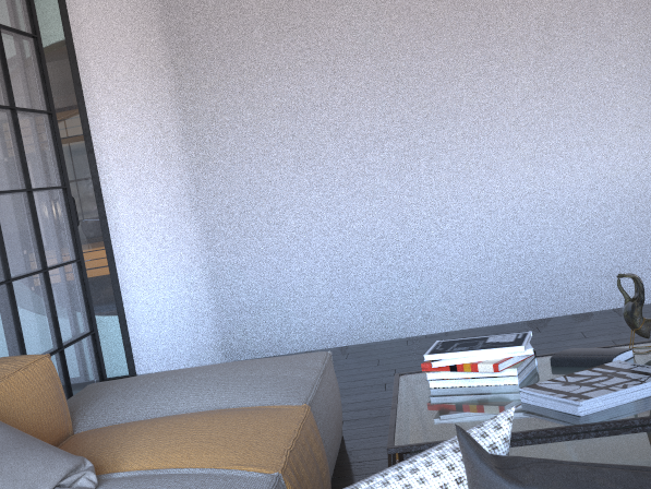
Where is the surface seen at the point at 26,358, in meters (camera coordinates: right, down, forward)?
(-0.92, 0.35, 2.90)

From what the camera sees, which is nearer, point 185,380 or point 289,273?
point 185,380

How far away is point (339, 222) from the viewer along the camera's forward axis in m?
5.75

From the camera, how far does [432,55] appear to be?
5.62 meters

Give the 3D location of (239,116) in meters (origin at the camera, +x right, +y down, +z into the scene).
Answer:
(-0.51, -0.75, 5.75)

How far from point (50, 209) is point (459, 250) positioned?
238cm

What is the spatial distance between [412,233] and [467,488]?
480 cm

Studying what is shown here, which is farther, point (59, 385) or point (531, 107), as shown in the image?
point (531, 107)

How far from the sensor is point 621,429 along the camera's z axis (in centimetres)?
212

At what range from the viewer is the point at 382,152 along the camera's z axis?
224 inches

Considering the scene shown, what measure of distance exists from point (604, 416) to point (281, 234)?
12.3ft

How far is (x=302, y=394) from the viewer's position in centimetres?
308

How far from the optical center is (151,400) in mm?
3174

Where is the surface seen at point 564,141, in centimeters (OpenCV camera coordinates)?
(133, -57, 559)

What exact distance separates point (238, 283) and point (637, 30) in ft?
8.64

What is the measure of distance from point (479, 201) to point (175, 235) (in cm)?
181

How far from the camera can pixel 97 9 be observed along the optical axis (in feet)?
18.9

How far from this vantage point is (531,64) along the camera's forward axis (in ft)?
18.3

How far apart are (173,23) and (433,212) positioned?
1.88 m

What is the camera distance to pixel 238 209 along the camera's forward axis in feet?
19.0

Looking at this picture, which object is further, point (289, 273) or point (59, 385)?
point (289, 273)

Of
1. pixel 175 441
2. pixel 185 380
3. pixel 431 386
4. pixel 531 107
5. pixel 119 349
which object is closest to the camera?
pixel 175 441

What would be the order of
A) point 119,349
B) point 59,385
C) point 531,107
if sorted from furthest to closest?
point 119,349
point 531,107
point 59,385
